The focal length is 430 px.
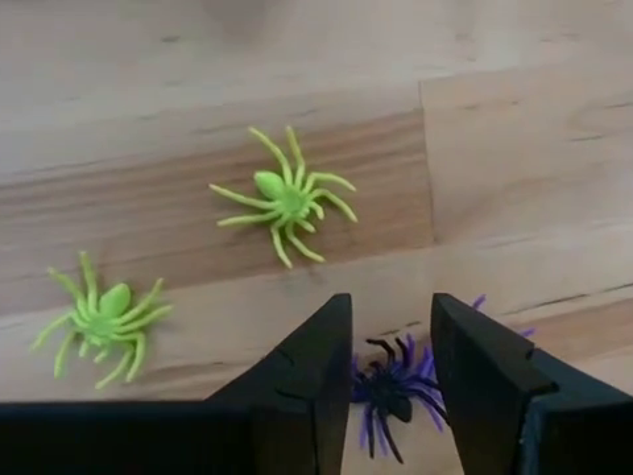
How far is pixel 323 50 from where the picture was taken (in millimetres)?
106

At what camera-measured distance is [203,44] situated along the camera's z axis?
105 mm

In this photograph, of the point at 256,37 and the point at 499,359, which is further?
the point at 256,37

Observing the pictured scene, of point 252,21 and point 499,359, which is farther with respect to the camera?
point 252,21

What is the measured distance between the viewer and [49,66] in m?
0.106

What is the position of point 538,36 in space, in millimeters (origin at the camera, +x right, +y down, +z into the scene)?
(58, -52, 106)

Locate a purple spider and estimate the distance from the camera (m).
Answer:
[388, 388], 0.120 m

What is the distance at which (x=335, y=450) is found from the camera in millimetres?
77

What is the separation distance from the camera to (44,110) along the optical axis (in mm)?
108

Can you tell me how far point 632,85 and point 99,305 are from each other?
0.154 meters

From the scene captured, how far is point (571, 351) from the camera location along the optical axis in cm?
12.2

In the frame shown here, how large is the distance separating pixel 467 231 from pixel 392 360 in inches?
1.66

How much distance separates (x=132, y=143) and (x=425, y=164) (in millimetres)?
74

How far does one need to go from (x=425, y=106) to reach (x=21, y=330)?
119mm

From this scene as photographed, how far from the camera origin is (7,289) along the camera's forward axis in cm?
11.5

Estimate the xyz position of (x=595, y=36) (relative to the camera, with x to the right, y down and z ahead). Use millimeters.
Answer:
(74, -53, 106)

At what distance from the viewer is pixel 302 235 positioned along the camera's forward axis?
11.4 centimetres
